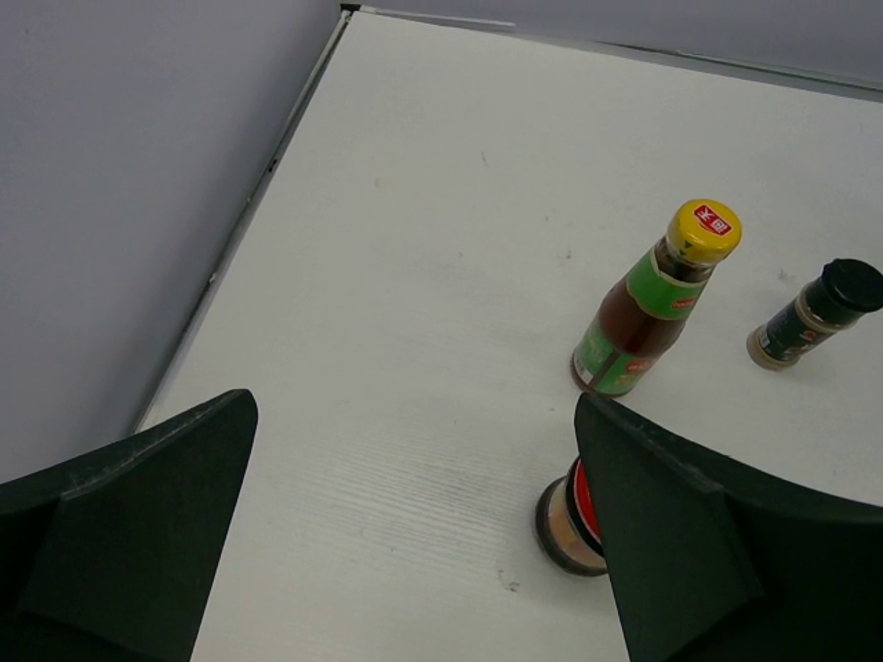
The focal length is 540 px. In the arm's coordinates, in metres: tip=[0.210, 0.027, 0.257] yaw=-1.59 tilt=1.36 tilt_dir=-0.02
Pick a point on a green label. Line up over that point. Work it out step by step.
Green label: at (664, 297)
Going straight down, the gripper lands at: (424, 530)
Offset right in the image ≈ 0.128 m
Offset up in the image ≈ 0.099 m
Image right, in the arm's axes = (cos(yaw), sin(yaw)) = (cos(-1.59), sin(-1.59)) = (-0.019, -1.000)
Image up, in the arm's axes = (-sin(yaw), cos(yaw)) = (1.000, -0.019)
Move = offset right * image right + offset up * image up = 0.128 * (-0.019, -1.000) + 0.099 * (1.000, -0.019) = (0.097, -0.130) m
Target = tip + move = (0.210, 0.027) + (0.097, -0.130) = (0.307, -0.103) m
Distance to move = sqrt(0.097^2 + (-0.130)^2) = 0.162 m
Lined up already (within 0.02 m)? 0.162 >= 0.02, so no
